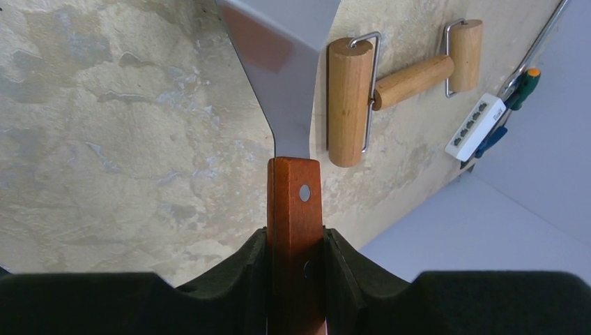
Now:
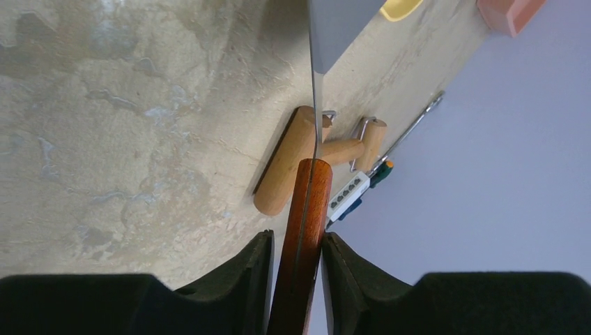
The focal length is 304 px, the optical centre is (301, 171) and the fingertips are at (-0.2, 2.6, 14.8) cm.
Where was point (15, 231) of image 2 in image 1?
[116, 213]
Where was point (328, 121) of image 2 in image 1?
[369, 46]
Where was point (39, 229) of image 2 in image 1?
[132, 210]
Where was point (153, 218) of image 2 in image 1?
[225, 190]
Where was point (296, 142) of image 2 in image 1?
[338, 82]
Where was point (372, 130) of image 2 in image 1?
[460, 37]
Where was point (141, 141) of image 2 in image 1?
[169, 125]
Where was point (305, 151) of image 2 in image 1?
[350, 89]
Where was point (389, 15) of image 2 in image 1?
out of view
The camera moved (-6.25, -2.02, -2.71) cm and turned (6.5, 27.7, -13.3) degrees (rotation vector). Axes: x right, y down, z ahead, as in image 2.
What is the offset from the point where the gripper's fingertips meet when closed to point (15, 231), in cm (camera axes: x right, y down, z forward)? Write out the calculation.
In image 1: (116, 213)
Lens distortion: small
Corrected for the turn = (116, 213) rotated by (-6.5, -27.7, 13.3) degrees = (-230, 190)
Disparity in x = -230 − 15 = -245 px
Pixels from centre = -230 − 301 = -531 px
Depth = (focal length × move right − pixels from centre × move ahead) ÷ disparity = (304 × (-6.25) − (-531) × (-2.71)) ÷ (-245) = (-1900 − 1439.01) ÷ (-245) = -3339.01 ÷ (-245) = 13.6 cm
Right of the camera ≈ -13.0 cm
Down from the camera ≈ 2.7 cm
Offset = (right, down, depth) − fingertips = (-13.0, 2.7, 13.6) − (-0.2, 2.6, 14.8) = (-12.8, 0.1, -1.2) cm
Between the fingers? no
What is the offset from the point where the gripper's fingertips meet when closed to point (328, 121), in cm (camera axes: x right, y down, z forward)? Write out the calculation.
In image 1: (369, 46)
Lens distortion: small
Corrected for the turn = (369, 46) rotated by (-6.5, -27.7, 13.3) degrees = (243, 87)
Disparity in x = 243 − 328 = -85 px
Pixels from centre = 243 − 301 = -58 px
Depth = (focal length × move right − pixels from centre × move ahead) ÷ disparity = (304 × (-6.25) − (-58) × (-2.71)) ÷ (-85) = (-1900 − 157.18) ÷ (-85) = -2057.18 ÷ (-85) = 24.2 cm
Right of the camera = (x − centre x) × depth ÷ focal length = (328 − 301) × 24.2 ÷ 304 = 2.1 cm
Down from the camera = (y − centre y) × depth ÷ focal length = (121 − 171) × 24.2 ÷ 304 = -4.0 cm
Offset = (right, down, depth) − fingertips = (2.1, -4.0, 24.2) − (-0.2, 2.6, 14.8) = (2.3, -6.6, 9.4) cm
Between the fingers? no
